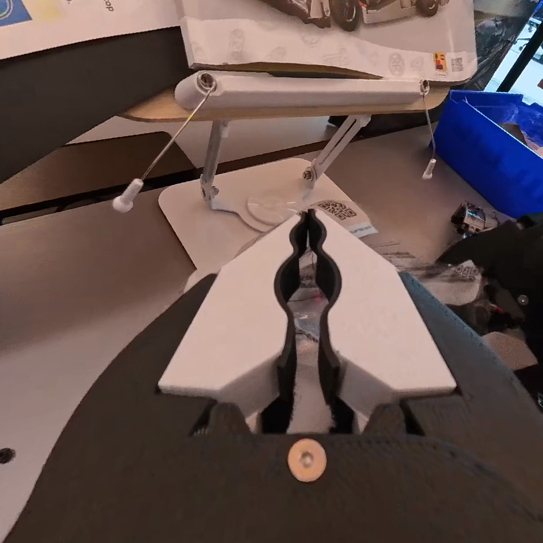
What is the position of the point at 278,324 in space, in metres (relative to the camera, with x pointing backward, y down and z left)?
(-0.080, 0.013, -0.003)

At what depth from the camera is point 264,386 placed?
0.238 ft

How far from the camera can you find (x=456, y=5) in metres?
0.244

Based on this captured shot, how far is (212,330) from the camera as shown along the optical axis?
8.0 centimetres

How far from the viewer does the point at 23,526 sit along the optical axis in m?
0.054

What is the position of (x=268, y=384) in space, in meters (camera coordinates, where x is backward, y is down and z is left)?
(-0.073, 0.025, -0.001)

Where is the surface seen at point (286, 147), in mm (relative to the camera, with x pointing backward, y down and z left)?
(-470, -196, -29)

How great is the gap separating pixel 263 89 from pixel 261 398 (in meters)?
0.186

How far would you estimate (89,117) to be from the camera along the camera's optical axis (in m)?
0.179

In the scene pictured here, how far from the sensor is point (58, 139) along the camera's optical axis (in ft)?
0.587

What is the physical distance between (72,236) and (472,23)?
0.430 m

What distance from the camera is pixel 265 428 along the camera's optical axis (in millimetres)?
242

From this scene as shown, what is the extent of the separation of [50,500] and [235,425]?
0.095ft

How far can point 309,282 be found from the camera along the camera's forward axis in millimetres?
302

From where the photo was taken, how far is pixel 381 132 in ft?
1.781

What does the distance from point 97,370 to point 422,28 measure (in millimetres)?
389
